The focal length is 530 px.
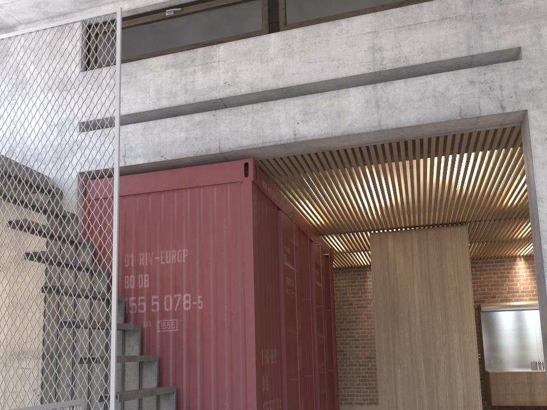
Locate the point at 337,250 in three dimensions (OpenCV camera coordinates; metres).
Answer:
(1.25, 0.90, 10.38)

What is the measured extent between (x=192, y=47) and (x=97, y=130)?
1314mm

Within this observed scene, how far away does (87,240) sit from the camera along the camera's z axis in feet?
17.4

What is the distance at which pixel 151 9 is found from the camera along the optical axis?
5.98m

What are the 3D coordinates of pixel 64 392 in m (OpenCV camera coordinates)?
(-2.08, 1.86, 5.02)

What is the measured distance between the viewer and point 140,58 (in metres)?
5.85

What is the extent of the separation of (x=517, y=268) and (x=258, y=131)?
861 centimetres

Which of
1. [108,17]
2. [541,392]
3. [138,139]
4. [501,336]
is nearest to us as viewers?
[138,139]

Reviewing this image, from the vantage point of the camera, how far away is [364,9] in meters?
5.27

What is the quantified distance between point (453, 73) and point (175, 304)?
3274mm

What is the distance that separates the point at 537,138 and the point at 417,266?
4.05m

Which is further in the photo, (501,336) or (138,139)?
(501,336)

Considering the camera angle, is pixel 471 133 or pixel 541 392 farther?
pixel 541 392

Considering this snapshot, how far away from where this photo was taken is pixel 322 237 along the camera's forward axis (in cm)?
923

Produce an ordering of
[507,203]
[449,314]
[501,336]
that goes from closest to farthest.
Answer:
[507,203]
[449,314]
[501,336]

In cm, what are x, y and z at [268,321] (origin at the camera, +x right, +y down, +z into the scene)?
(-5, 119, 530)

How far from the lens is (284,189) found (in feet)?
21.2

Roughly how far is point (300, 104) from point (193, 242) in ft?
5.44

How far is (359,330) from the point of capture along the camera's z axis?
12.0 m

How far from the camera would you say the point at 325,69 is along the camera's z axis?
5145mm

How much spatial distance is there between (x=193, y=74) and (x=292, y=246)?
7.65ft

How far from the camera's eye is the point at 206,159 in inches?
212

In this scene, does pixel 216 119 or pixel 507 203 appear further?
pixel 507 203
